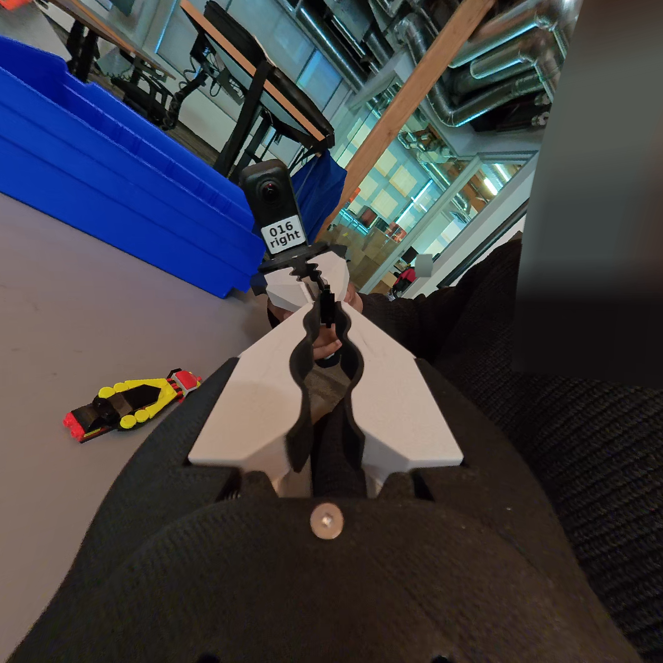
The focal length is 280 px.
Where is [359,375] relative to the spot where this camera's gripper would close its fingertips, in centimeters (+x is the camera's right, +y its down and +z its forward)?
(1.0, 3.0, -5.7)

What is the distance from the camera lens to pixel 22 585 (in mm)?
112

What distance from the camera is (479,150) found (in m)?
3.450

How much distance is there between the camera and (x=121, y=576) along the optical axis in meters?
0.044

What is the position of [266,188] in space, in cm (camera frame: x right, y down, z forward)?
(-5.9, -13.0, 25.3)

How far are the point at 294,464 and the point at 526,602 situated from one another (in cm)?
5.1

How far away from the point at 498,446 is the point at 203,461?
7.0 centimetres

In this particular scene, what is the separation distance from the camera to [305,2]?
4.496 m

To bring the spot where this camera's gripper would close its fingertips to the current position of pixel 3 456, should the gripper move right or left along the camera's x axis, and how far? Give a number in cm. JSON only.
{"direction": "left", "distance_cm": 16.0}

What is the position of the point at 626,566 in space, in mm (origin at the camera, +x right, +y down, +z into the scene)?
(138, 110, 131)

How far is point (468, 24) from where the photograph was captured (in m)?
2.112

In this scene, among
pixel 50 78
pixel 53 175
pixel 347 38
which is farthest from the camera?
pixel 347 38

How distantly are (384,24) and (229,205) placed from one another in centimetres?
472.3

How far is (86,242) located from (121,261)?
33 mm

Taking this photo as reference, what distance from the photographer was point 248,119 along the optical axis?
130.4 cm

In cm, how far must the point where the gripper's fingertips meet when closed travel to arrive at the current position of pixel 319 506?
11.1

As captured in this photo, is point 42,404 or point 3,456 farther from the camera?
point 42,404

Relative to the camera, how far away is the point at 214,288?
361 mm

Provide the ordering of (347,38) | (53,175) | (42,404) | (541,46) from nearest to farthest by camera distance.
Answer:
(42,404) → (53,175) → (541,46) → (347,38)

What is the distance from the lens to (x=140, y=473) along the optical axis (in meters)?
0.061

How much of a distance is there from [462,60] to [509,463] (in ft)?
11.561

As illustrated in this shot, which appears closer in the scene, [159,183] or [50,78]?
[159,183]

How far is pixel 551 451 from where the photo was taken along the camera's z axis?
0.573ft

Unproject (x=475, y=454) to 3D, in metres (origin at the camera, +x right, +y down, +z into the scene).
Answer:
(0.034, 0.029, 0.066)

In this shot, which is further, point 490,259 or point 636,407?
point 490,259

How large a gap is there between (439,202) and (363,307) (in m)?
4.002

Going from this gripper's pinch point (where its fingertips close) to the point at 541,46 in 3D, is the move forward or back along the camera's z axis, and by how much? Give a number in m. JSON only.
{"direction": "forward", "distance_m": 1.717}
